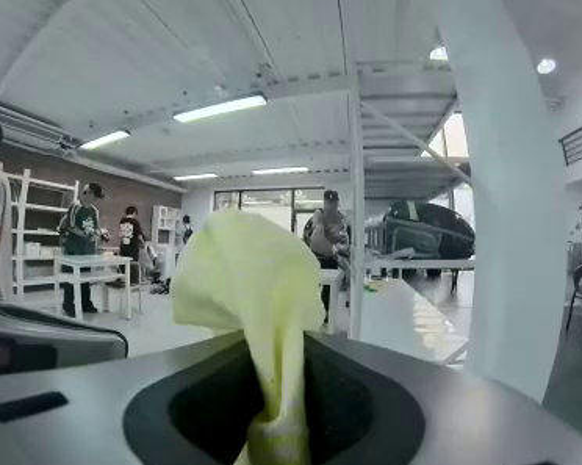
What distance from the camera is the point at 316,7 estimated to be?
143.0cm

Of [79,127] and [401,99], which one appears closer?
[401,99]

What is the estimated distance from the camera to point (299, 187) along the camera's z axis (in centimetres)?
502.4

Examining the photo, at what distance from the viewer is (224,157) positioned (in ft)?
15.340

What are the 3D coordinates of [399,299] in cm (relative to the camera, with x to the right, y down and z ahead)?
(88.8, 55.6, 181.1)

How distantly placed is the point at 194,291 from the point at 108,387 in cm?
6.0

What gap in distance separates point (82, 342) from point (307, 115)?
3687 mm

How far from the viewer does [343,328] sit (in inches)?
106.31

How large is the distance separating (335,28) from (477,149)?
5.922 feet

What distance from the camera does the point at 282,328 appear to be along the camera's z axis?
0.089m

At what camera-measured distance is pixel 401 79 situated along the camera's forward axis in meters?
0.961

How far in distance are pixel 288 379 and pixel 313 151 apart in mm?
4656

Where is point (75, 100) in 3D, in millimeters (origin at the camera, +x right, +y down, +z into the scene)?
(-3067, -1835, 2308)

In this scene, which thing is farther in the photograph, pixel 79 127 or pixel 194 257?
pixel 79 127

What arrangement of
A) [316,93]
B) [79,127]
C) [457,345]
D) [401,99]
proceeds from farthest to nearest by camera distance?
[79,127]
[316,93]
[401,99]
[457,345]

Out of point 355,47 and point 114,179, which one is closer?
point 355,47

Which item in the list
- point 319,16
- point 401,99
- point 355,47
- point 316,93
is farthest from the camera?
point 316,93

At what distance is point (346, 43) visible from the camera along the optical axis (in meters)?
1.825

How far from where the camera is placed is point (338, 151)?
4346 mm

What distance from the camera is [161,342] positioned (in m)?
2.152

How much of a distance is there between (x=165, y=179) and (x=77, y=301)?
3.754 meters

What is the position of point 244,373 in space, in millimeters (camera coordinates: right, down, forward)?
(-17, 54, 82)

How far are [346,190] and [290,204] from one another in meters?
1.262
